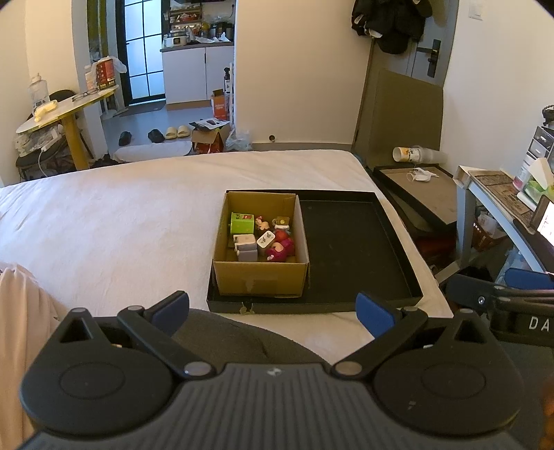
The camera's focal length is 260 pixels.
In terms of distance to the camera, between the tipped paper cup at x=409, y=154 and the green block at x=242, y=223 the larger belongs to the tipped paper cup.
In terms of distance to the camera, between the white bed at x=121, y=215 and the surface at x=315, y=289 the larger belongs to the white bed at x=121, y=215.
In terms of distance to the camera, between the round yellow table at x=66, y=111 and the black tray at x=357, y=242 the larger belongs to the round yellow table.
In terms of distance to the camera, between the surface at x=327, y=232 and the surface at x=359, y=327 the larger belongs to the surface at x=327, y=232.
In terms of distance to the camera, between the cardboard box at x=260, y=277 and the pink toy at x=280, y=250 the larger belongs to the pink toy.
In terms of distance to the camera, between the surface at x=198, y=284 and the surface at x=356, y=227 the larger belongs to the surface at x=356, y=227.
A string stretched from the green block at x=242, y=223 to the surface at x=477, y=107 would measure 39.5 in.
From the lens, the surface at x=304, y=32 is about 49.5 in away.
